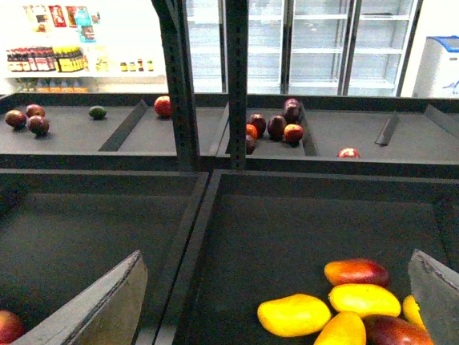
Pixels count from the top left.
The dark tray seen at (268,231) and the avocado seen at (97,111) sit about 116 cm from each other.
From one end to the other, the mango seen at (295,315) is roughly 11 cm.
The camera sees the dark tray seen at (268,231) at a depth of 77 cm.
From the viewpoint of this photo, the avocado seen at (97,111) is 151 cm away.
